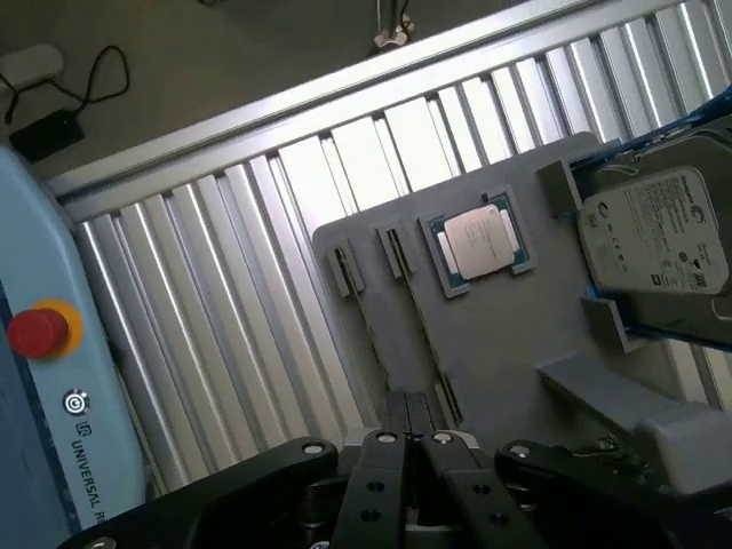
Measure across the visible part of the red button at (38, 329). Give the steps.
Physical span: about 2.9 cm
Edges: (38, 309), (38, 358)
Apparent span = 358 - 309 = 49 px
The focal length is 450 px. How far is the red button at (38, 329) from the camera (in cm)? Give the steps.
Distance from the camera = focal length * physical span / apparent span = 450 * 2.9 / 49 = 26.6 cm
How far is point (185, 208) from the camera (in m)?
0.32
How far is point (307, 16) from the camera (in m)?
1.16
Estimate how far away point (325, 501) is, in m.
0.10
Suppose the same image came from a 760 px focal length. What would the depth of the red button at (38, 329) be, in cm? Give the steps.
Distance from the camera = focal length * physical span / apparent span = 760 * 2.9 / 49 = 45.0 cm
